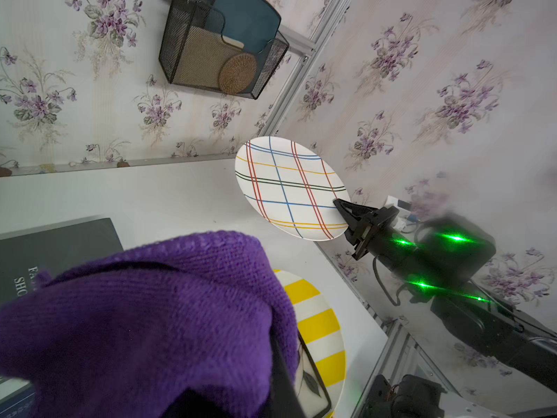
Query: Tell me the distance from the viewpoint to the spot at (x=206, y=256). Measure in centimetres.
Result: Around 6.5 centimetres
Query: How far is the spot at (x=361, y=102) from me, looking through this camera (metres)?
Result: Around 0.733 metres
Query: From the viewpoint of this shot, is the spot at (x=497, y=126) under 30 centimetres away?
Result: No
